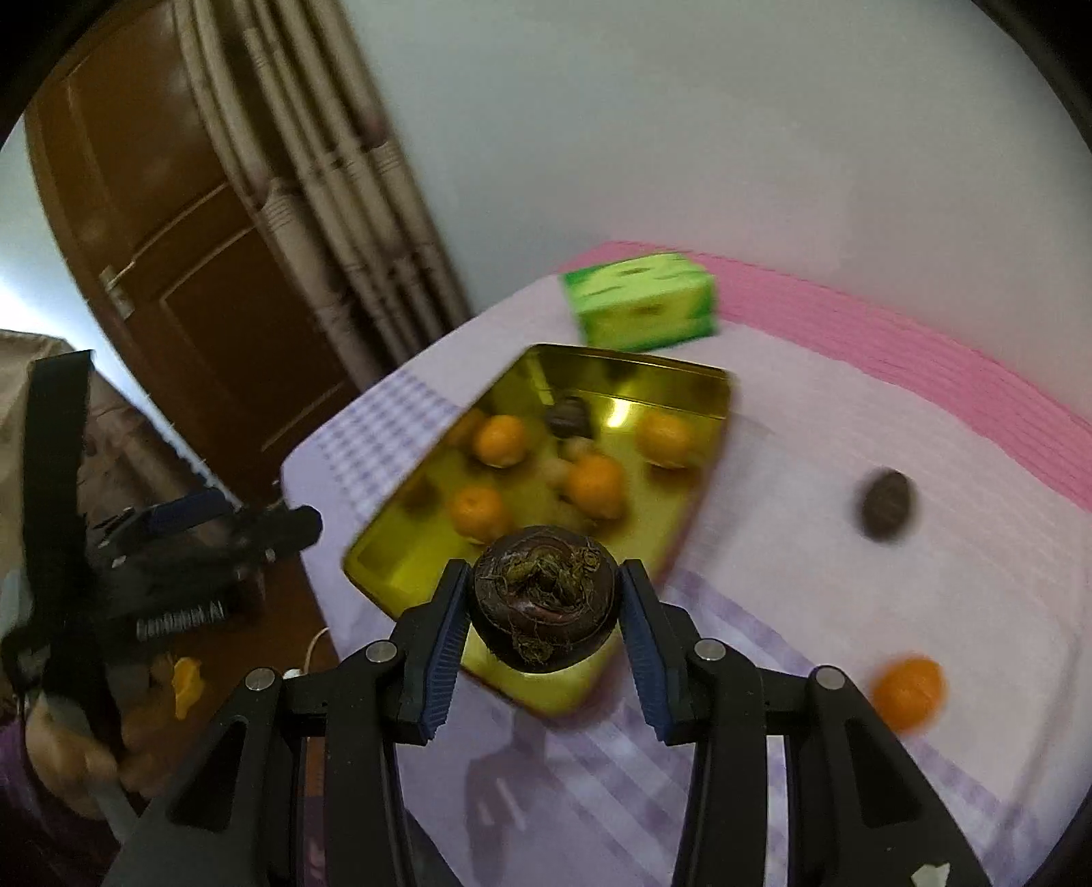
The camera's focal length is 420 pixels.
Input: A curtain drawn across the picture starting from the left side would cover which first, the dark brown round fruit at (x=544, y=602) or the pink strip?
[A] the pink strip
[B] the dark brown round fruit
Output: [B]
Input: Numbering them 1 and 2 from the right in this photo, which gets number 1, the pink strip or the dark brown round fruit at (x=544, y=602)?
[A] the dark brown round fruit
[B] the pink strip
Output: [B]
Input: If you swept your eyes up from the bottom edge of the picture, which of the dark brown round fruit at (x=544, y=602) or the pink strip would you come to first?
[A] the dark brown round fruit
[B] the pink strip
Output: [A]
